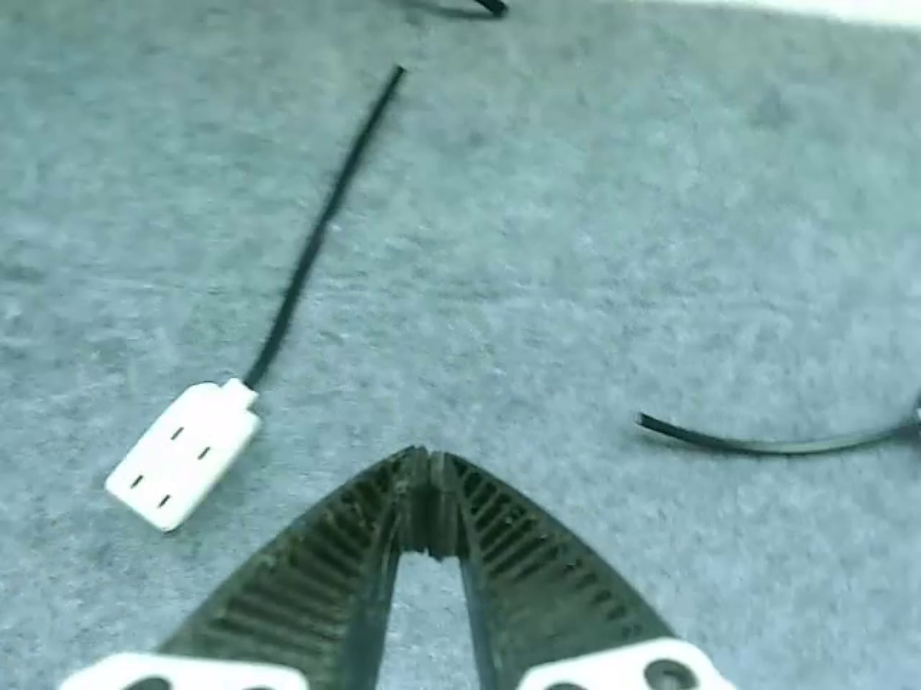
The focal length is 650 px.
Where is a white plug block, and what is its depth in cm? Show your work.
Location: (199, 434)
Edges: (135, 512), (242, 384)
Apparent span = √((242 - 135)² + (512 - 384)²) = 167 px
True span ≈ 6.2 cm
Distance from the camera = focal length × true span / apparent span = 650 × 6.2 / 167 = 24.1 cm
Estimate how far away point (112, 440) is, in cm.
25.3
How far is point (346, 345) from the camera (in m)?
0.261
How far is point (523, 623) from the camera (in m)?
0.087
